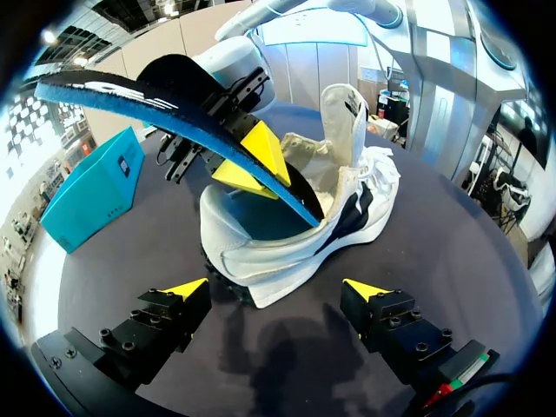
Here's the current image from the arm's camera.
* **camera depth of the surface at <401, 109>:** 171.3 centimeters.
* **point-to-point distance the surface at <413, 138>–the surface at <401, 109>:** 186.1 centimeters.
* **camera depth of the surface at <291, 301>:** 17.6 centimeters.
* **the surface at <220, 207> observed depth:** 12.3 centimeters.
